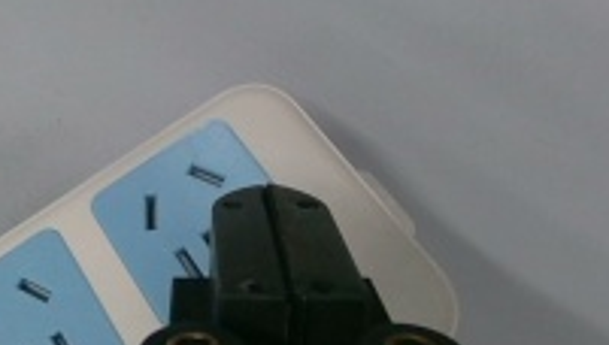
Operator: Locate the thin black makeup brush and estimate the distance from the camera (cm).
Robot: This photo doesn't show any thin black makeup brush.
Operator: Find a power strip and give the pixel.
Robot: x=56, y=340
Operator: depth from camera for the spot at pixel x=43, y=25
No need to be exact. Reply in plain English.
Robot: Approximately 19cm.
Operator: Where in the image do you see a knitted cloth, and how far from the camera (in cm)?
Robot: I don't see any knitted cloth in this image.
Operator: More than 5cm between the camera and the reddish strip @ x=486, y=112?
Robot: I don't see any reddish strip in this image.
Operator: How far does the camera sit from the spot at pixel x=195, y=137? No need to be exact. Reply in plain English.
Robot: I'd estimate 14cm.
